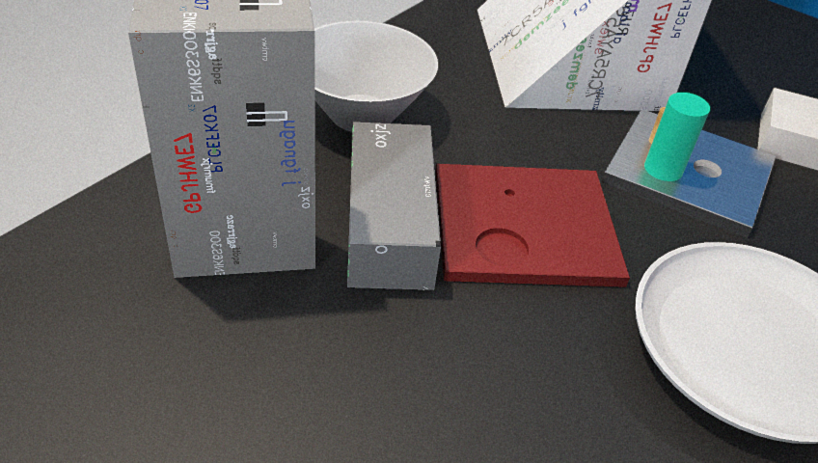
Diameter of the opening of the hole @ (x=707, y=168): 1.9 centimetres
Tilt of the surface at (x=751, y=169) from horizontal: 0 deg
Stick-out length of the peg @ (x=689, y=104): 5.3 centimetres
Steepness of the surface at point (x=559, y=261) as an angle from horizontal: 0 deg
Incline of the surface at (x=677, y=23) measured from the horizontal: 90 deg
